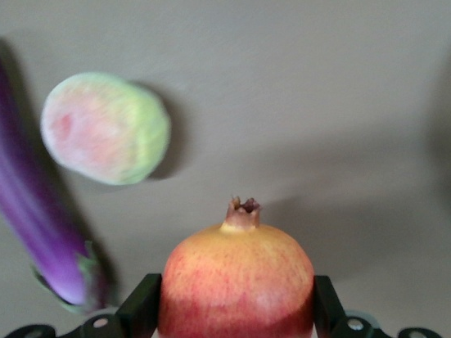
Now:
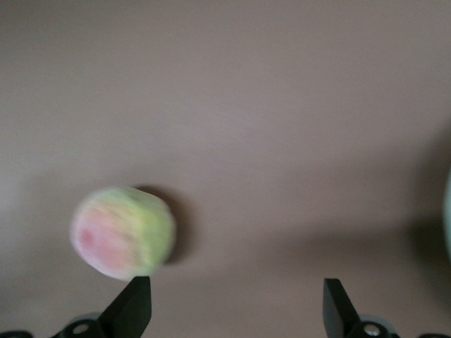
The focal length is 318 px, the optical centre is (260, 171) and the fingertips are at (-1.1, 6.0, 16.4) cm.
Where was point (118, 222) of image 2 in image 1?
[108, 105]
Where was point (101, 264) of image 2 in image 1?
[81, 157]
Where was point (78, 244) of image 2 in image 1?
[49, 133]
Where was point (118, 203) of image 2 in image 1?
[107, 84]
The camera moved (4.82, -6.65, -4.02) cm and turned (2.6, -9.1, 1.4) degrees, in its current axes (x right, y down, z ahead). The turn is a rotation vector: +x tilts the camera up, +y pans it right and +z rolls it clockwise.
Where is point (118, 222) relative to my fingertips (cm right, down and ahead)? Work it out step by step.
Match in image 1: (108, 105)
Lens distortion: small
With the camera's turn undone = (108, 105) rotated by (-2.6, 9.1, -1.4) degrees = (166, 126)
Disparity in y = 126 - 222 = -96 px
Pixels from centre = 126 - 171 = -45 px
Depth = (focal length * move down - pixels from centre * move ahead) / disparity = (318 * (-6.65) - (-45) * (-4.02)) / (-96) = (-2114.7 - 180.9) / (-96) = -2295.6 / (-96) = 23.9 cm
Right of the camera = (x - centre x) * depth / focal length = (118 - 260) * 23.9 / 318 = -10.7 cm
Down from the camera = (y - centre y) * depth / focal length = (222 - 171) * 23.9 / 318 = 3.8 cm
From the fingertips = (right, down, depth) - fingertips = (-10.7, 3.8, 23.9) - (-1.1, 6.0, 16.4) = (-9.6, -2.2, 7.5) cm
Between the fingers? no
